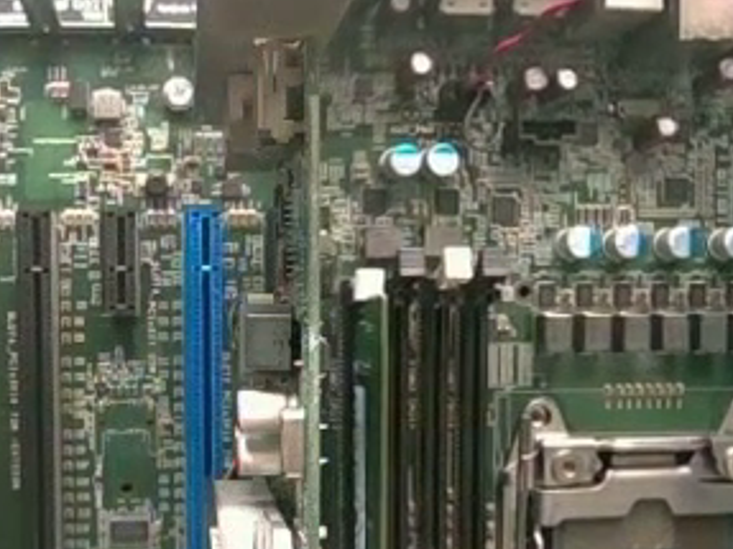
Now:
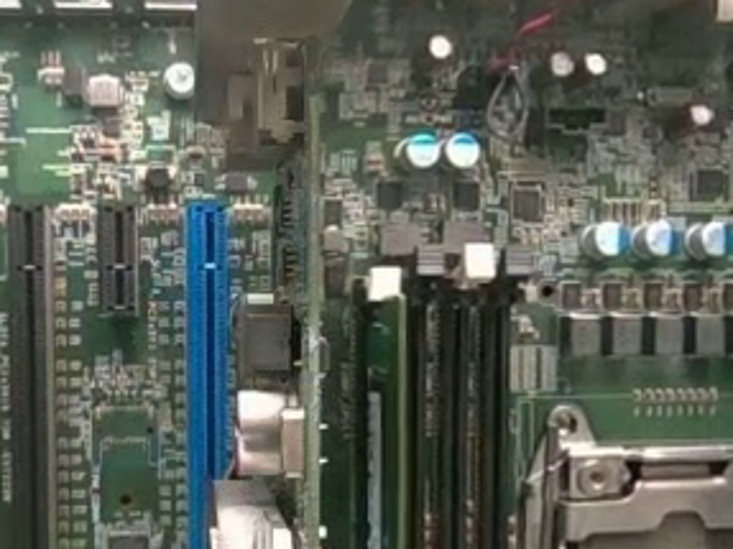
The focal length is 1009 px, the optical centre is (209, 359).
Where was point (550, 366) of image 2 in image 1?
[526, 362]
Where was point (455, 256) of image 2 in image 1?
[436, 258]
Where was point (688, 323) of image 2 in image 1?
[655, 321]
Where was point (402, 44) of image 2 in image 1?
[386, 60]
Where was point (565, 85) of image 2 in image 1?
[539, 98]
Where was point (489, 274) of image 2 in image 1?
[467, 275]
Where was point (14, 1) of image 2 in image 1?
[22, 20]
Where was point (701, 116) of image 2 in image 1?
[667, 127]
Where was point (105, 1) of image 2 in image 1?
[108, 19]
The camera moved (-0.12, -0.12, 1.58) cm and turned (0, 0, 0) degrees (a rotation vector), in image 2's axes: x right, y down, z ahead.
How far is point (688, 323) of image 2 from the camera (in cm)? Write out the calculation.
In image 1: (655, 321)
Lens distortion: small
Corrected for the turn = (655, 321) rotated by (0, 0, 0) degrees = (655, 321)
Disparity in x = 655 - 688 = -33 px
Pixels from centre = 655 - 209 = 446 px
Depth = (focal length × move right - pixels from centre × move ahead) / disparity = (1009 × (-0.12) - 446 × 1.58) / (-33) = (-121.08 - 704.68) / (-33) = -825.76 / (-33) = 25.0 cm
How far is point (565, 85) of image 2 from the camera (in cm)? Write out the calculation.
In image 1: (539, 98)
Lens distortion: small
Corrected for the turn = (539, 98) rotated by (0, 0, 0) degrees = (539, 98)
Disparity in x = 539 - 565 = -26 px
Pixels from centre = 539 - 209 = 330 px
Depth = (focal length × move right - pixels from centre × move ahead) / disparity = (1009 × (-0.12) - 330 × 1.58) / (-26) = (-121.08 - 521.4) / (-26) = -642.48 / (-26) = 24.7 cm
